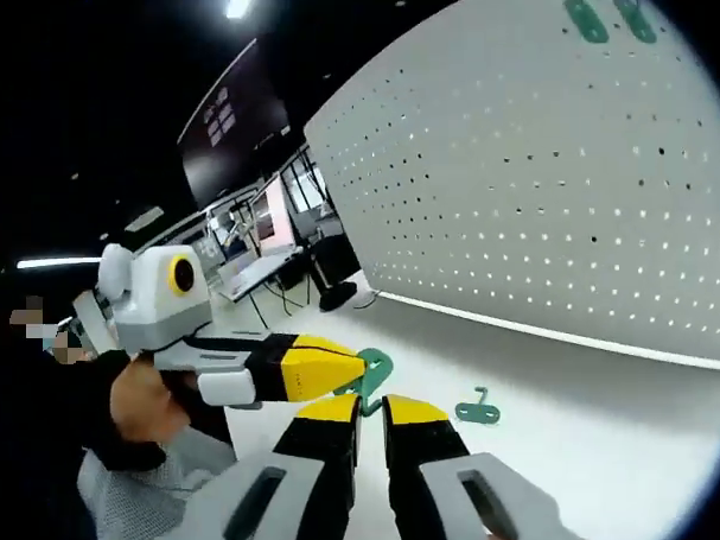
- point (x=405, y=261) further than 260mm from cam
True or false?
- true
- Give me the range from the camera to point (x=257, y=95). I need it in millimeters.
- 510mm
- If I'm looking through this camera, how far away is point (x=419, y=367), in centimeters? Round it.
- 29cm
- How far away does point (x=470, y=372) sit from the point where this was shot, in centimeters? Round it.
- 25cm
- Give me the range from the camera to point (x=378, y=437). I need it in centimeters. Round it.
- 22cm
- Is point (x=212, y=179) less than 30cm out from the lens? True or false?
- false
